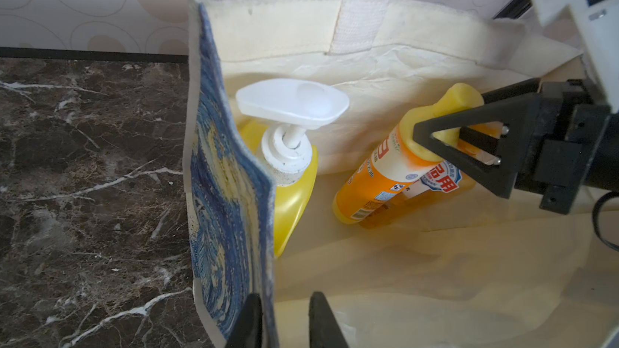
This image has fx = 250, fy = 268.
Distance check: which is farther from the gripper's fingertips, the yellow cap seen at 462,97 or the white pump?
1) the white pump
2) the yellow cap
2) the yellow cap
Keeping the big yellow bottle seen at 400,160 where it is, which way must the white pump be moved to reach it, right or left?
1) left
2) right
2) right
In camera depth, does carrying the big yellow bottle to the white pump take it farther from the lens or closer to the lens?
1) farther
2) closer
2) closer
Moving the white pump toward the big yellow bottle: up or down, as seen in the picture?
1) up
2) down
2) down
